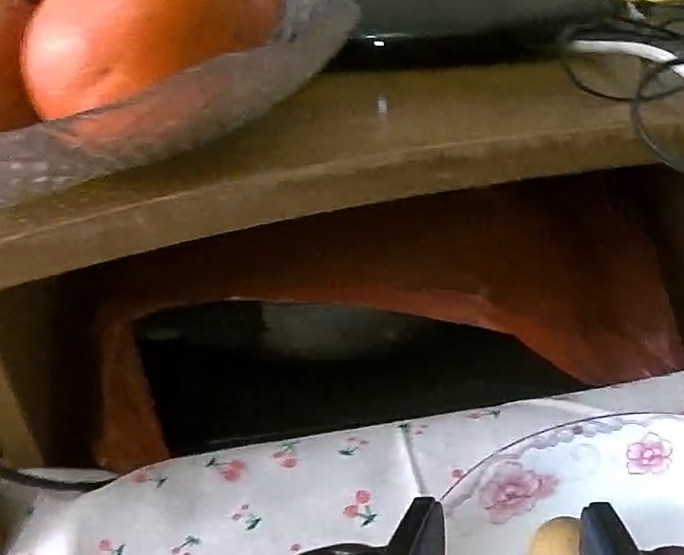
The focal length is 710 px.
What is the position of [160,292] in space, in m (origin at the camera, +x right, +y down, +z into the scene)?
(-0.094, 0.006, 0.357)

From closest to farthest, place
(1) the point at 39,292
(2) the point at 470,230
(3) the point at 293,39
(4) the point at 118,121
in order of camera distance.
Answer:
(4) the point at 118,121 → (3) the point at 293,39 → (1) the point at 39,292 → (2) the point at 470,230

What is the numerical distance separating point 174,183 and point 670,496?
0.222m

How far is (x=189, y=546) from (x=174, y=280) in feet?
0.457

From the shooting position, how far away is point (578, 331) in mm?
379

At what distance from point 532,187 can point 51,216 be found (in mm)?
285

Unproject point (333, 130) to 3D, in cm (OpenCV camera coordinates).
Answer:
(-0.5, -5.9, 28.0)

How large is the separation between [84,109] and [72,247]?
0.050 metres

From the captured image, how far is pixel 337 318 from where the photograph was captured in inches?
15.28

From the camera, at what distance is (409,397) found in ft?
1.277

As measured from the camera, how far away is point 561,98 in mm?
293

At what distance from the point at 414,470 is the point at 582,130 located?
0.158 meters

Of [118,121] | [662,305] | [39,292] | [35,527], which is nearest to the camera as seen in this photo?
[118,121]

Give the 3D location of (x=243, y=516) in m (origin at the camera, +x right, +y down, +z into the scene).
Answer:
(-0.045, 0.099, 0.288)

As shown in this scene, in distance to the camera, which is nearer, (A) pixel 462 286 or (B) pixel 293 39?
(B) pixel 293 39

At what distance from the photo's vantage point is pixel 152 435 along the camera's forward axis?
1.135ft

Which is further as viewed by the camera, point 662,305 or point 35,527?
point 662,305

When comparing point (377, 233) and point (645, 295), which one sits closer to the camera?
point (377, 233)

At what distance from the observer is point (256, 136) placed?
0.284 metres

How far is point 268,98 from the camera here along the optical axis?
0.885 ft

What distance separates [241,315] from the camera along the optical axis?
38.5 centimetres

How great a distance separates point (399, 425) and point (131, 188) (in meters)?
0.160

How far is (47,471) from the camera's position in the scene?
31.9 cm
